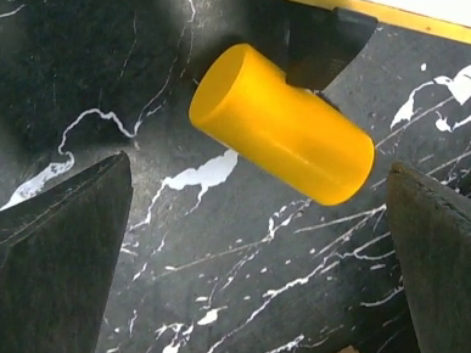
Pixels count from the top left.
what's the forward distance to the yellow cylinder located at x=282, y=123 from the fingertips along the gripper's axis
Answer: 0.9 centimetres.
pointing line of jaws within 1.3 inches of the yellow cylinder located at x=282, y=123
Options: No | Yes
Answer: Yes
